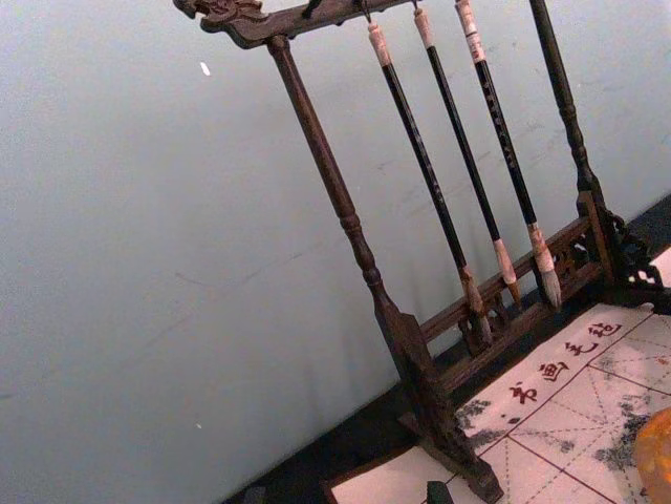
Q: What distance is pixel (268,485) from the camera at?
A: Estimated at 32.8 centimeters.
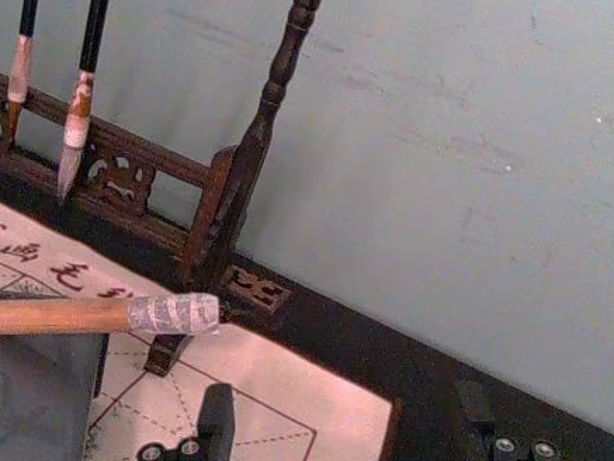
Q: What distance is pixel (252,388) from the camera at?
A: Estimated at 32.8 centimeters.
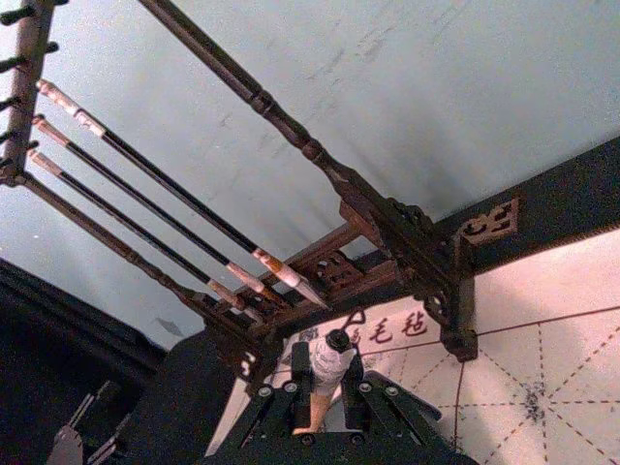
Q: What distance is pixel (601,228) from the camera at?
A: Estimated at 23.1 centimeters.
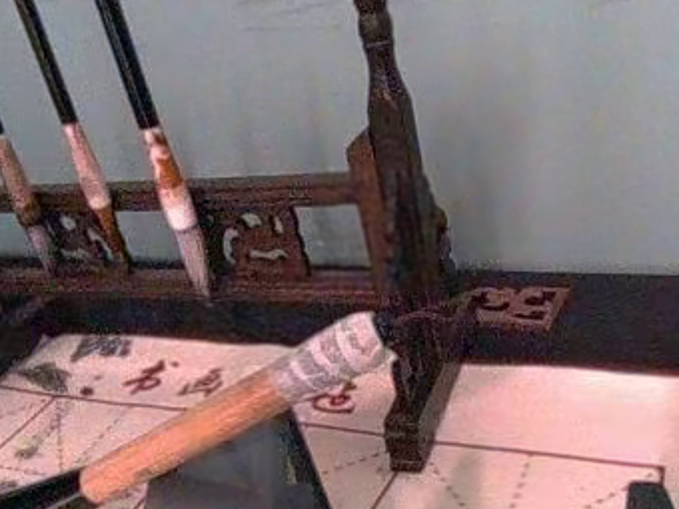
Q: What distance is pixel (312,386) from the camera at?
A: Estimated at 20.2 centimeters.
